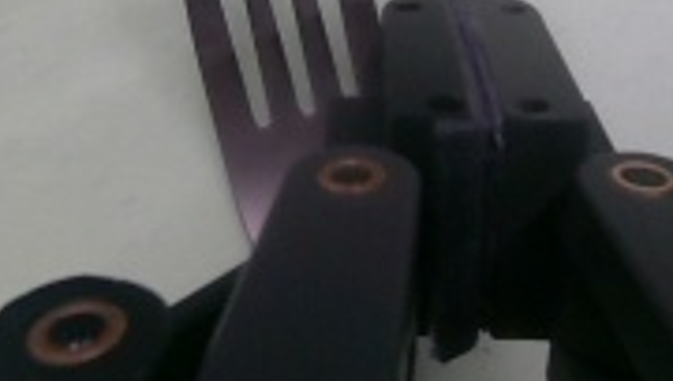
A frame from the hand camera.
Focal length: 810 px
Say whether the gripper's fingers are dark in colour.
Yes, they're dark.

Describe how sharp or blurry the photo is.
The photo is rather soft and blurry, with little fine detail.

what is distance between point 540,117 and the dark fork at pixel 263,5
4.3 cm.

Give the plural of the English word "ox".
Oxen

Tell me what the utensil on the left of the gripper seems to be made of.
It seems to be made of shiny metal.

